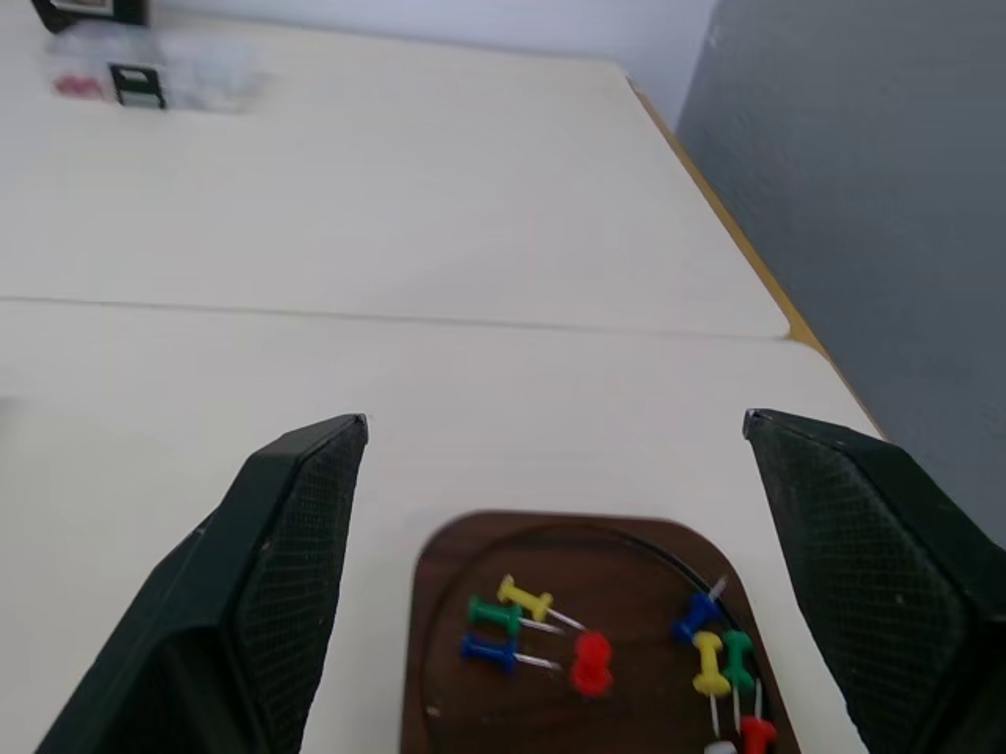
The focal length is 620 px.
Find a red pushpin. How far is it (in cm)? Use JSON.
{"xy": [591, 679], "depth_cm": 17.3}
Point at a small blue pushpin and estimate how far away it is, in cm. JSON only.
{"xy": [703, 611], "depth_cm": 18.8}
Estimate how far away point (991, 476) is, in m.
0.359
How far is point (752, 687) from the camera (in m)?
0.173
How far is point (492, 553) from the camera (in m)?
0.196
